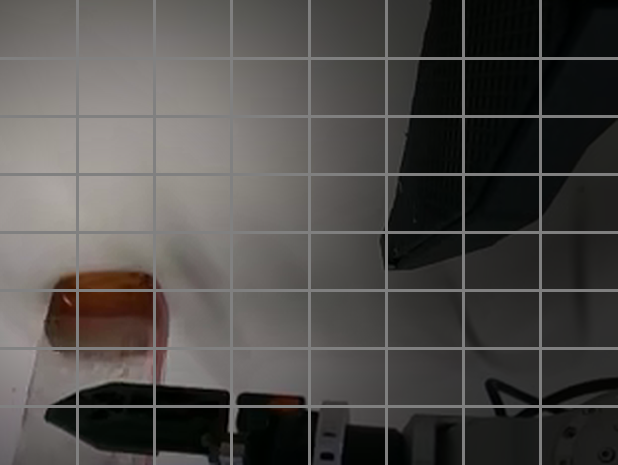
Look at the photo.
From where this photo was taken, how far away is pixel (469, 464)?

~30.6 centimeters

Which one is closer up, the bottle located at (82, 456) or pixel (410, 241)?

pixel (410, 241)

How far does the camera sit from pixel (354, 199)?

~33.6 centimeters

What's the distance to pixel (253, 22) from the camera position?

~27.2 centimeters

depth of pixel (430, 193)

~8.9 centimeters

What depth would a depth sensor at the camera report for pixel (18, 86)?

~28.5 centimeters

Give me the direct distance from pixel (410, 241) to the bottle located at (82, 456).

~25.3 centimeters

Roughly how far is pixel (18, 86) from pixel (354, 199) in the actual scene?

~14.2 centimeters

